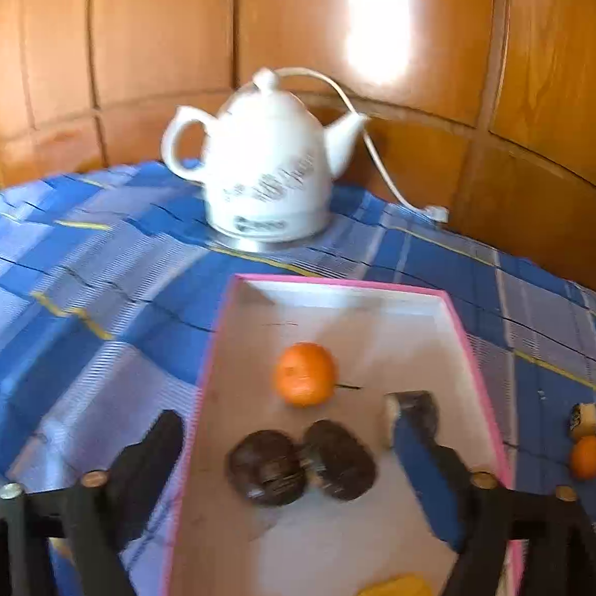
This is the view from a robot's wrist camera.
If this photo were rotated a quarter turn clockwise, which part would the blue checked cloth near (63, 314) end up in, bottom or top? Top.
In pixel coordinates where y counts downward from the top row, which of the dark brown fruit near (265, 472) or the white kettle has the larger y value? The dark brown fruit.
If the image is read out row by row starting from the top, is the white kettle reached after the orange fruit near (306, 368)? No.
